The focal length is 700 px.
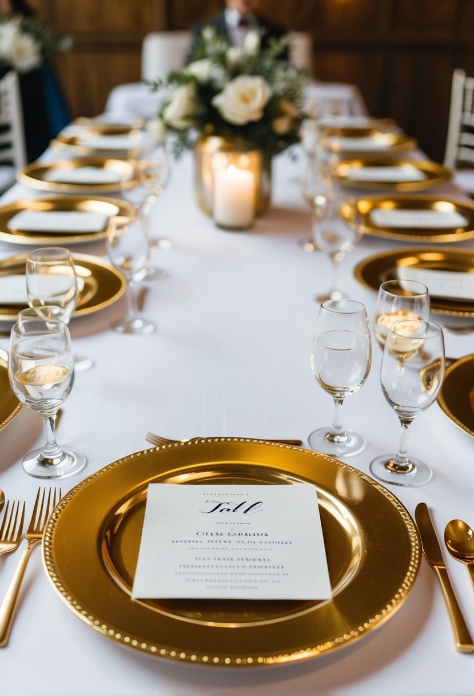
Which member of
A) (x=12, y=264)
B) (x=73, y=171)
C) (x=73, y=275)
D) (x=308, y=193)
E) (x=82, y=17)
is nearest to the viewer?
(x=73, y=275)

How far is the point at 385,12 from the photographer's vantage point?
17.0 feet

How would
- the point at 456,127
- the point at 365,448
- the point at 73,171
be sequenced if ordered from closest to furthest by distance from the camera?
the point at 365,448, the point at 73,171, the point at 456,127

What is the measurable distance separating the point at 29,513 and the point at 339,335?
44 cm

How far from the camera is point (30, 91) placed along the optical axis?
3.96 metres

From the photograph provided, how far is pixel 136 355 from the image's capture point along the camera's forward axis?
1.18 m

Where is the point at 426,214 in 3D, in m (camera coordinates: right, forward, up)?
(0.50, 1.82, 0.35)

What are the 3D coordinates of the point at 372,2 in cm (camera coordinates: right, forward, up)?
(101, 520, 258)

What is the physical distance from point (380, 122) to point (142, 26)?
3.03m

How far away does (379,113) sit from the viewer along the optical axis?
564 cm

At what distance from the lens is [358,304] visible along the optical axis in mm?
1002

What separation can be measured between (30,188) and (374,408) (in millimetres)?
1463

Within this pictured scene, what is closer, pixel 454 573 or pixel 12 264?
pixel 454 573

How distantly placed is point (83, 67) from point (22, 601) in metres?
5.41

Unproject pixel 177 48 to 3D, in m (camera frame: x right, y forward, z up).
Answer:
(-0.39, 4.59, 1.97)

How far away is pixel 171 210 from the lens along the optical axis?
1.98 m

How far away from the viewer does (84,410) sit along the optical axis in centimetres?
102

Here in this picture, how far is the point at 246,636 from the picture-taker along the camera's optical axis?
62 centimetres

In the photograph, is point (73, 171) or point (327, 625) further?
point (73, 171)

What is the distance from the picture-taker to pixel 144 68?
15.3ft

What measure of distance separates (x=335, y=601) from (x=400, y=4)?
546cm

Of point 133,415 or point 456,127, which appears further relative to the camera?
point 456,127

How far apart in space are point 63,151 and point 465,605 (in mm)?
2250
